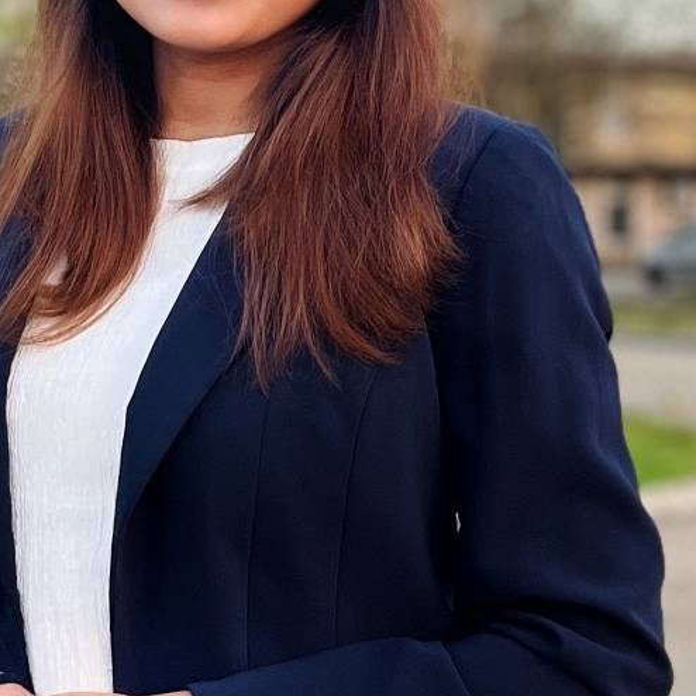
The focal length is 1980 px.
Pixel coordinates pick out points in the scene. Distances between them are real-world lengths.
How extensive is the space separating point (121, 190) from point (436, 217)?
30 centimetres

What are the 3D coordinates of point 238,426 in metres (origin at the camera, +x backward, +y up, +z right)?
(-1.48, -0.06, -0.08)

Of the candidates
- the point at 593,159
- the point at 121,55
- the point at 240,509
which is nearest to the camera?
the point at 240,509

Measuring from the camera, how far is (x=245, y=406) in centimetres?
149

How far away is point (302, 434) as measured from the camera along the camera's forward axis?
1.48m

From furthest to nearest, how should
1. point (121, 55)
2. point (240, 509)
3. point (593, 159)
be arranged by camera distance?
point (593, 159), point (121, 55), point (240, 509)

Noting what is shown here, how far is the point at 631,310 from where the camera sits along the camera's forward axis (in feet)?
104

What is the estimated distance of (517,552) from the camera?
1477 mm

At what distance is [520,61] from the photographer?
43.1m

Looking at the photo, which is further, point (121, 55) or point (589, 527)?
point (121, 55)

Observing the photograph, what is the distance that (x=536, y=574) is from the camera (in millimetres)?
1471

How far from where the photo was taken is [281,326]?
1.49 m

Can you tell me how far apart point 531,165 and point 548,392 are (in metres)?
0.19

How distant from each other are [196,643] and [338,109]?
0.44 metres

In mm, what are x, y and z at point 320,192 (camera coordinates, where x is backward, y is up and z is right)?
(-1569, 124, -22)

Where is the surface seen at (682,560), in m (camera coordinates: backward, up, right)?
(-9.30, -0.97, 1.53)

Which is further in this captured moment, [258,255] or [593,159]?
[593,159]

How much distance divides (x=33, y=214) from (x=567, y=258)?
49 cm

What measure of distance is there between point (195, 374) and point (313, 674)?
0.78ft

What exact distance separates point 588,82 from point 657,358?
875 inches

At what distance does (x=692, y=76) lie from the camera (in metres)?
62.9

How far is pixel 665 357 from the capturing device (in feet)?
76.5
